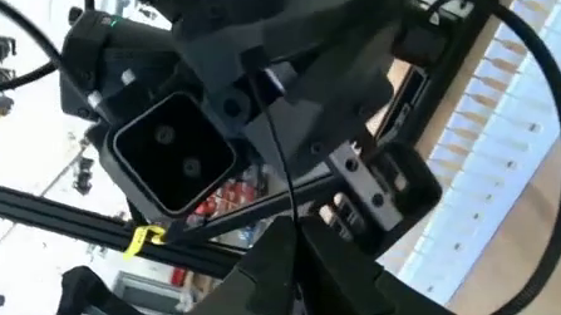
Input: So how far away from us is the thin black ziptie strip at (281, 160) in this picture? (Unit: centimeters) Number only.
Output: 15.6
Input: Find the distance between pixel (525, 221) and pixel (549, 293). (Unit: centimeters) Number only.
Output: 5.2
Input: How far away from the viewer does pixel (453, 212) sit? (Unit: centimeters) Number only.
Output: 30.0
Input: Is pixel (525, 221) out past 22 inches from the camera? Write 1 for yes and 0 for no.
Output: 0
